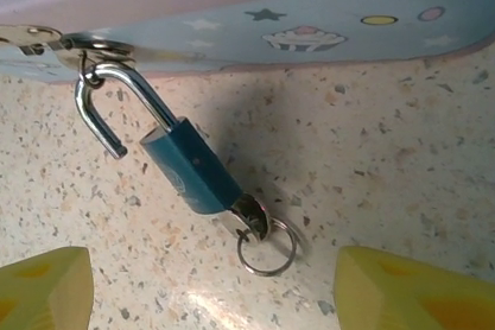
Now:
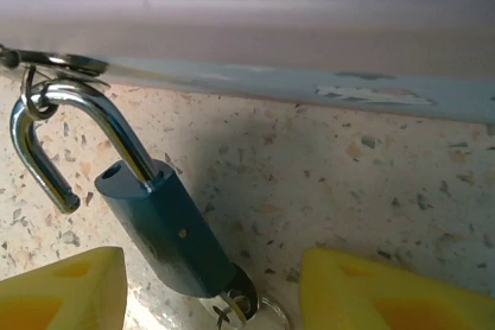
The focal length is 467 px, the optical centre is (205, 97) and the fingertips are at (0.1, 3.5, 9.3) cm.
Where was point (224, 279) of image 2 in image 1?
[235, 197]
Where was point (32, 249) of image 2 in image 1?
[107, 214]
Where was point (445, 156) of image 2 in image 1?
[396, 89]
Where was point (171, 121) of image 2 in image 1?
[198, 99]
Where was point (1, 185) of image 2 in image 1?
[82, 170]
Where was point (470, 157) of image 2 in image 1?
[414, 87]
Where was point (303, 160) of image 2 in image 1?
[294, 111]
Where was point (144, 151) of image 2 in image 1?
[166, 107]
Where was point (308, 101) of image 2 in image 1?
[287, 62]
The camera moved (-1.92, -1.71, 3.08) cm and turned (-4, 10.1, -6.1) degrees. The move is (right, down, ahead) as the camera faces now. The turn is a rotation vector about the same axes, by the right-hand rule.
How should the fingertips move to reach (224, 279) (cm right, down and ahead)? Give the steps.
Same point in image 1: (235, 197)
Lens distortion: small
Corrected for the turn = (235, 197) rotated by (4, -10.1, 6.1) degrees = (144, 162)
Shift in y = 162 - 279 = -117 px
Pixels from centre = 162 - 97 = 65 px
Depth = (focal length * move down - pixels from centre * move ahead) / shift = (467 * (-1.71) - 65 * 3.08) / (-117) = (-798.57 - 200.2) / (-117) = -998.77 / (-117) = 8.5 cm
Right of the camera = (x - centre x) * depth / focal length = (224 - 205) * 8.5 / 467 = 0.3 cm
Down from the camera = (y - centre y) * depth / focal length = (279 - 97) * 8.5 / 467 = 3.3 cm
From the fingertips = (right, down, depth) - fingertips = (0.3, 3.3, 8.5) - (0.1, 3.5, 9.3) = (0.2, -0.2, -0.8) cm
If I closed now, would that point be between the fingertips? yes
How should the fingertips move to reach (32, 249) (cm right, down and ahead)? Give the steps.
Same point in image 1: (107, 214)
Lens distortion: small
Corrected for the turn = (107, 214) rotated by (4, -10.1, 6.1) degrees = (8, 170)
Shift in y = 170 - 249 = -79 px
Pixels from centre = 170 - 97 = 73 px
Depth = (focal length * move down - pixels from centre * move ahead) / shift = (467 * (-1.71) - 73 * 3.08) / (-79) = (-798.57 - 224.84) / (-79) = -1023.41 / (-79) = 13.0 cm
Right of the camera = (x - centre x) * depth / focal length = (32 - 205) * 13.0 / 467 = -4.8 cm
Down from the camera = (y - centre y) * depth / focal length = (249 - 97) * 13.0 / 467 = 4.2 cm
From the fingertips = (right, down, depth) - fingertips = (-4.8, 4.2, 13.0) - (0.1, 3.5, 9.3) = (-4.9, 0.7, 3.7) cm
If I closed now, would that point be between the fingertips? no
